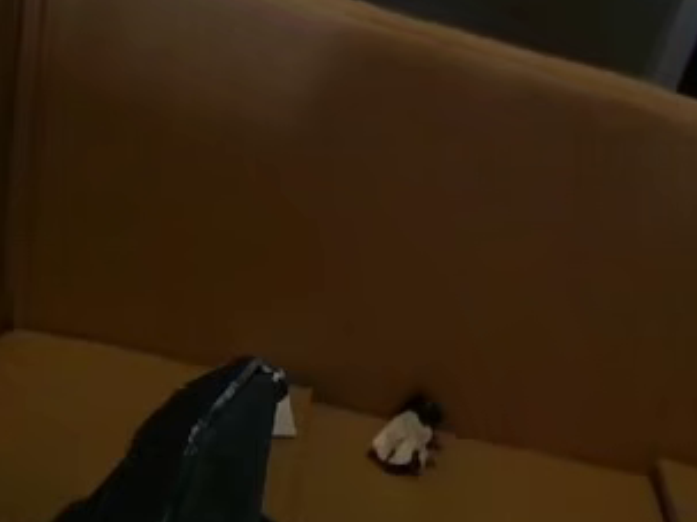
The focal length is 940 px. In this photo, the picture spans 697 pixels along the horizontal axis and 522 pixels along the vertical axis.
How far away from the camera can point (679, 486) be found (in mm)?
825

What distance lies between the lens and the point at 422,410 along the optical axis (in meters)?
0.834

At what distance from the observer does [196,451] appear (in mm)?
89

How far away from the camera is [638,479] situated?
854 millimetres

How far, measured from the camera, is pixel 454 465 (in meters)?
0.819
